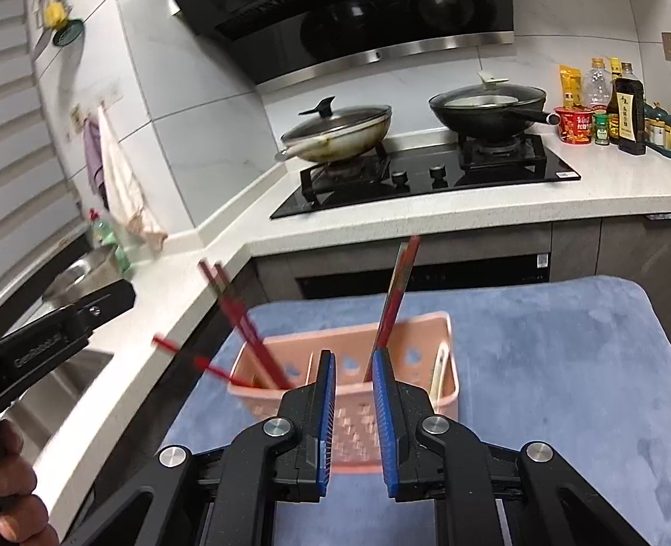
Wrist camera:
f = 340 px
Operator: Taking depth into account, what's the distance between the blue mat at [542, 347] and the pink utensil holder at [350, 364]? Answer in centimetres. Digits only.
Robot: 24.7
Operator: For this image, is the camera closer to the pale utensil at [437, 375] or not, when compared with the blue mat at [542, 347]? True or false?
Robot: True
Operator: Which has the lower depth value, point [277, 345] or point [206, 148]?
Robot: point [277, 345]
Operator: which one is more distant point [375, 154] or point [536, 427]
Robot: point [375, 154]
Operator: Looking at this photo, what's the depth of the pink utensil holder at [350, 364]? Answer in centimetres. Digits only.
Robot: 30.6
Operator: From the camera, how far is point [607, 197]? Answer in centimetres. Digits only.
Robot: 49.8
